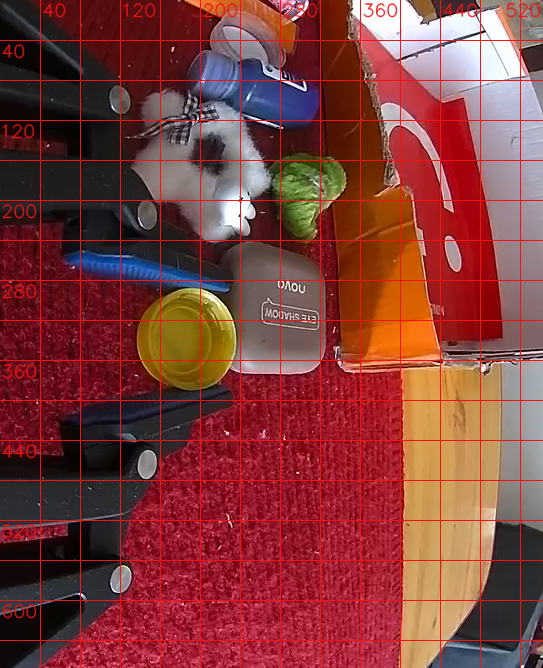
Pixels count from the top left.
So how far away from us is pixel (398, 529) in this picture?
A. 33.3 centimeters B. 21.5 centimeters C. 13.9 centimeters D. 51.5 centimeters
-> B. 21.5 centimeters
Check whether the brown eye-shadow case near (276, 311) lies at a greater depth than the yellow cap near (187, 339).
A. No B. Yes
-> B. Yes
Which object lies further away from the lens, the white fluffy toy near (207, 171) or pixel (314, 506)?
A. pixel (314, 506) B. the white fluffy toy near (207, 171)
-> A. pixel (314, 506)
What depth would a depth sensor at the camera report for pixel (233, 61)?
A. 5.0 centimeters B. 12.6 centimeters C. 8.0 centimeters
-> B. 12.6 centimeters
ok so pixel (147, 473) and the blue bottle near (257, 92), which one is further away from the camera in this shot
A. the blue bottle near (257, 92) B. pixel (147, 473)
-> A. the blue bottle near (257, 92)
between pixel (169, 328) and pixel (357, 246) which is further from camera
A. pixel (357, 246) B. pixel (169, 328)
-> A. pixel (357, 246)
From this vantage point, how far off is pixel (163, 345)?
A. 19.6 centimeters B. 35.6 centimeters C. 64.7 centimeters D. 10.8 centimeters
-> D. 10.8 centimeters
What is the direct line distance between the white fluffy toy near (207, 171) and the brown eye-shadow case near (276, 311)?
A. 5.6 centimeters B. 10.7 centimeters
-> A. 5.6 centimeters
